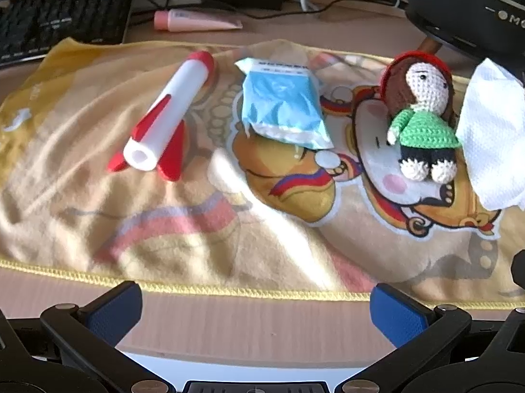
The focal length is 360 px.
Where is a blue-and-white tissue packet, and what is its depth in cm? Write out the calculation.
Pixel: (282, 104)
Edge pixels: (241, 108), (319, 100)
Size in pixels = √((319 − 241)² + (108 − 100)²) = 78 px
True size ≈ 6.5 cm
Depth = focal length × true size / size in pixels = 360 × 6.5 / 78 = 30.0 cm
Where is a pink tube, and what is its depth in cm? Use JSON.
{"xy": [196, 21], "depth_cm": 44.1}
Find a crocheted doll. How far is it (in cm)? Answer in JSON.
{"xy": [421, 112], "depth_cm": 29.6}
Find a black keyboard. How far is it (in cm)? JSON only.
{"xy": [43, 25], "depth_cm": 40.0}
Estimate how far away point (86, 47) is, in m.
0.384
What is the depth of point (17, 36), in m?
0.389
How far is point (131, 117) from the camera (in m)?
0.321
